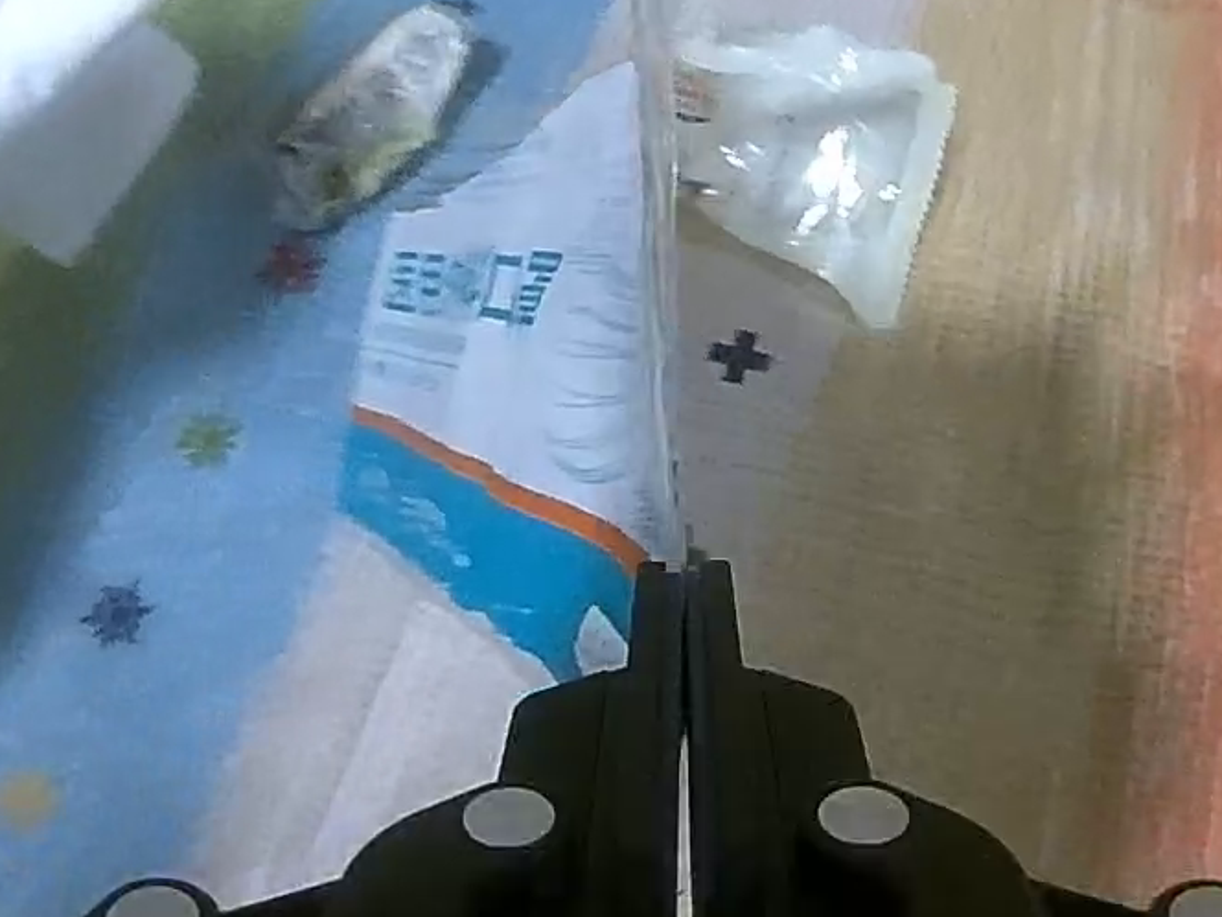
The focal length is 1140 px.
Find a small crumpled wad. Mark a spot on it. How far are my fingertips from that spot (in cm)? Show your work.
Where the fingertips would meet: pixel (678, 636), depth ≈ 12.9 cm
Small crumpled wad: pixel (378, 120), depth ≈ 34.1 cm
Forward = object depth − fingertip depth = 34.1 − 12.9 = 21.2 cm
Right of the fingertips ≈ -9.1 cm
Down from the fingertips ≈ -9.9 cm
Distance = √(forward² + right² + down²) = √(21.2² + (-9.1)² + (-9.9)²) = 25.1 cm
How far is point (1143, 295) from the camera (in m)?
0.299
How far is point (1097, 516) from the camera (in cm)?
26.5
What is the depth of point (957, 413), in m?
0.285
